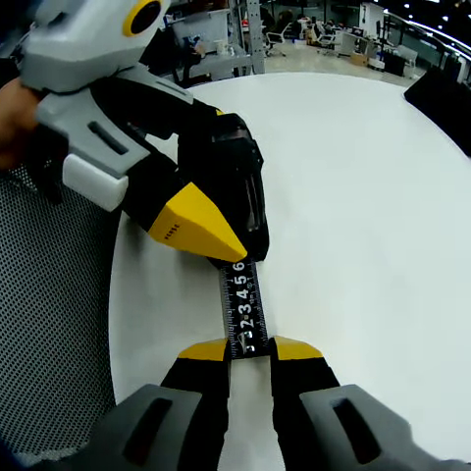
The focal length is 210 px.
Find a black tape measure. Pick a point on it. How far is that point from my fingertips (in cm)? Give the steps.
Where the fingertips would meet: pixel (250, 336), depth ≈ 12.5 cm
Black tape measure: pixel (243, 318), depth ≈ 11.8 cm
Ahead = object depth - fingertip depth = 11.8 - 12.5 = -0.7 cm
Right of the fingertips ≈ -0.4 cm
Down from the fingertips ≈ -1.6 cm
Total distance = √(ahead² + right² + down²) = √((-0.7)² + (-0.4)² + (-1.6)²) = 1.8 cm
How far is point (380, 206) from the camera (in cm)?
16.1
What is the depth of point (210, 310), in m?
0.138
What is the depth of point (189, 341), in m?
0.128
